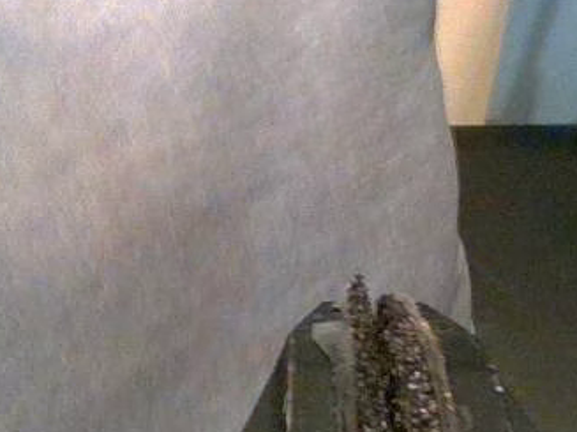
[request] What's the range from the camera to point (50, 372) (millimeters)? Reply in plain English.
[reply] About 184 millimetres from the camera.
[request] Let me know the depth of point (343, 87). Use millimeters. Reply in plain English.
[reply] 237 millimetres from the camera.
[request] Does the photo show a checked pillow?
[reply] no
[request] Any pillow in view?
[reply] yes
